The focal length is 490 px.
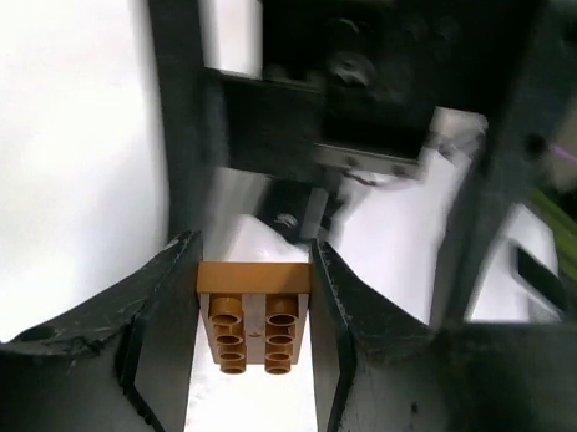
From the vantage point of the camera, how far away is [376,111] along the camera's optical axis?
0.183 m

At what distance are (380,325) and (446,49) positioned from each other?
0.359 ft

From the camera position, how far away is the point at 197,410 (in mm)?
413

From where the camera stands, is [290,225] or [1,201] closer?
[1,201]

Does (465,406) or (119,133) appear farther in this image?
(119,133)

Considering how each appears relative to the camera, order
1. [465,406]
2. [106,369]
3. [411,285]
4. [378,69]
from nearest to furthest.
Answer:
[465,406] → [106,369] → [378,69] → [411,285]

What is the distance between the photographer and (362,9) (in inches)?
6.15

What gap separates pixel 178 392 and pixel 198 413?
1.081 feet

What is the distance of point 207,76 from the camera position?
0.159 metres

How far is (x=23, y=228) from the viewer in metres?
0.391

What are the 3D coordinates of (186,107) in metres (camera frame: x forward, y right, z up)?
(0.160, -0.034, 0.036)

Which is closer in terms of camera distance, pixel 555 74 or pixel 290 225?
pixel 555 74

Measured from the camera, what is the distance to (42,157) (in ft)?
1.392

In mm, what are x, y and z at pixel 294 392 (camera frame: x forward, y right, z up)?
(484, 6, -172)

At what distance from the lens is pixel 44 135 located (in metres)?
0.434

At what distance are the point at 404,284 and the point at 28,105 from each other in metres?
0.485

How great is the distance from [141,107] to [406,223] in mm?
402

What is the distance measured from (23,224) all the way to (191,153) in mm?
295

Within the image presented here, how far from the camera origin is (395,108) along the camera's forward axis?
0.179m

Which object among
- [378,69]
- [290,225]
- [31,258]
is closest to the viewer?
[378,69]

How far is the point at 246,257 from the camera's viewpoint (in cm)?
50.8

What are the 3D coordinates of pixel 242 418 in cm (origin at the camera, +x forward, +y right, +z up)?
(43.6, -4.1, -17.8)

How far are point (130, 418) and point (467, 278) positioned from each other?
117mm
